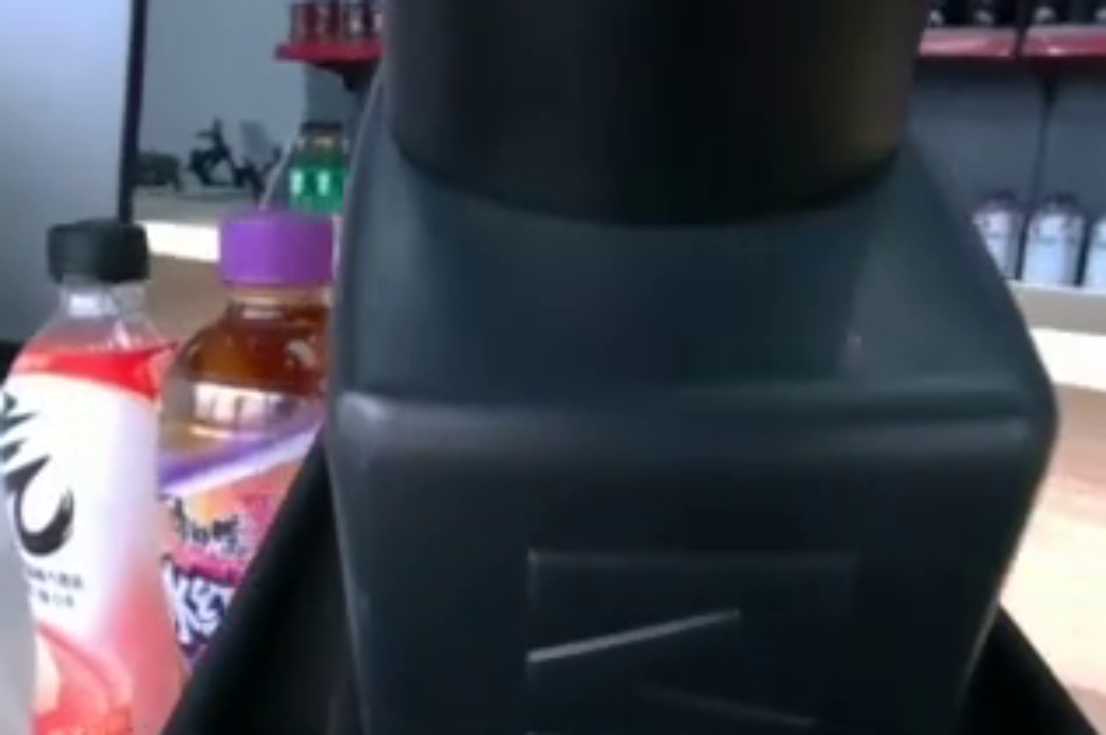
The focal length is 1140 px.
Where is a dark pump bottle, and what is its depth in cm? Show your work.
Location: (663, 491)
Edge pixels: (334, 360), (1044, 468)
Apparent span = √((1044 − 334)² + (468 − 360)²) = 718 px
Actual span ≈ 3.4 cm
Depth = focal length × actual span ÷ apparent span = 1140 × 3.4 ÷ 718 = 5.4 cm
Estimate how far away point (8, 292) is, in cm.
73.6
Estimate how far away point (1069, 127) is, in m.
2.040
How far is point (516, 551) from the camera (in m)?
0.056
